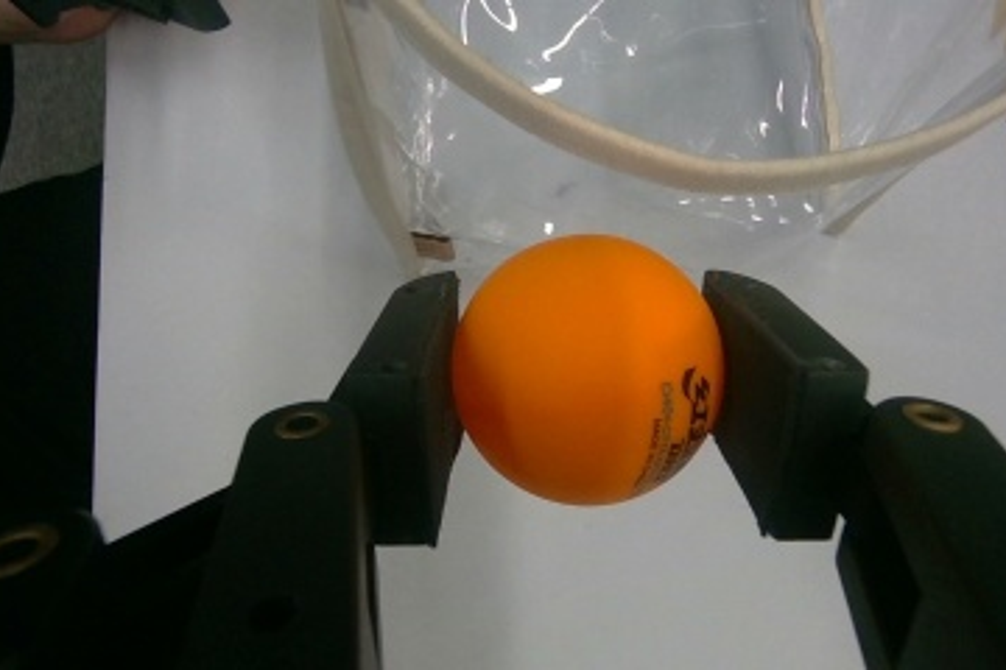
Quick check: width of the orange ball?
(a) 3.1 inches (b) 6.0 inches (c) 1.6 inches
c
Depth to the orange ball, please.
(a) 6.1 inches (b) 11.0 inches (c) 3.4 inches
c
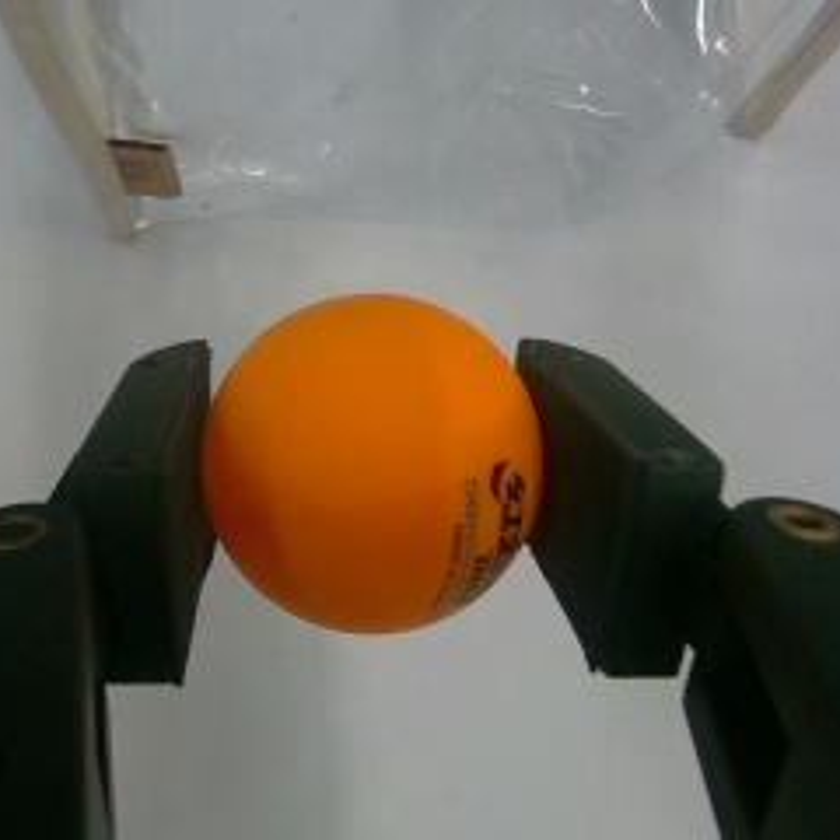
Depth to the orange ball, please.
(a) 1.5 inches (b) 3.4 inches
b
